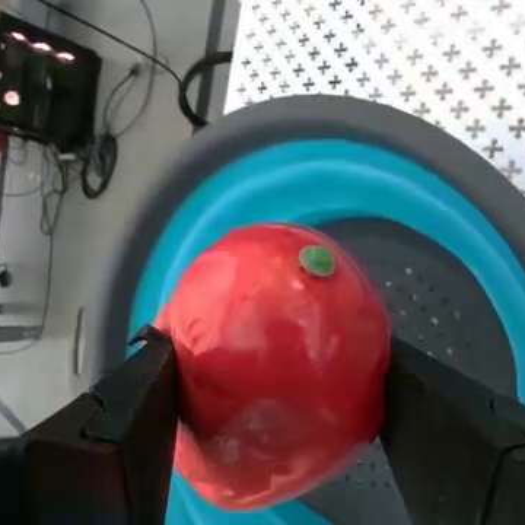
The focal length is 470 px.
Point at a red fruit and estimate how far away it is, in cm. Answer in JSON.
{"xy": [276, 323], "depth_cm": 8.4}
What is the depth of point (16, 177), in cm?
267.0
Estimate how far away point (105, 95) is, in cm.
226.1
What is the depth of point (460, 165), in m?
0.116
